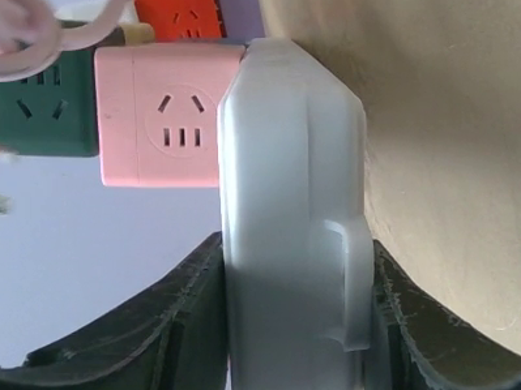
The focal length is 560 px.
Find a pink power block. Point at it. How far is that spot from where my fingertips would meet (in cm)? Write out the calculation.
Where the fingertips would meet: at (300, 252), depth ≈ 14.8 cm
Pink power block: at (162, 80), depth ≈ 22.7 cm
Forward = object depth - fingertip depth = 22.7 - 14.8 = 7.9 cm
Right of the fingertips ≈ -6.0 cm
Down from the fingertips ≈ -5.7 cm
Distance = √(forward² + right² + down²) = √(7.9² + (-6.0)² + (-5.7)²) = 11.4 cm
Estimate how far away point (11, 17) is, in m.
0.15
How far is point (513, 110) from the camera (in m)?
0.18
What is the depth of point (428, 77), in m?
0.23
